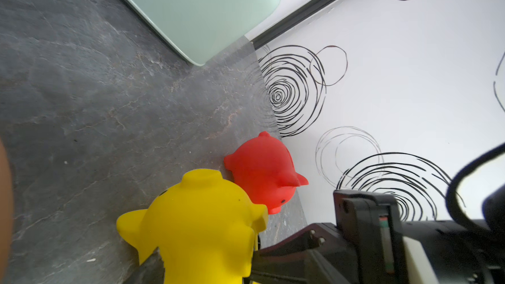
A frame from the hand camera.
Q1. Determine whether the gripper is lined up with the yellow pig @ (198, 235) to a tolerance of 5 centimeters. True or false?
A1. True.

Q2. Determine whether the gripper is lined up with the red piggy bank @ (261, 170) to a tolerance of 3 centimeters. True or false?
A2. False.

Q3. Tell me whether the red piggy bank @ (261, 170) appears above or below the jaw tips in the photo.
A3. Above.

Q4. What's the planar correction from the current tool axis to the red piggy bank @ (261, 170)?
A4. Right 0.041 meters and down 0.068 meters.

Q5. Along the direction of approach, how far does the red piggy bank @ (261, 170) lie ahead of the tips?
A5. 0.176 meters.

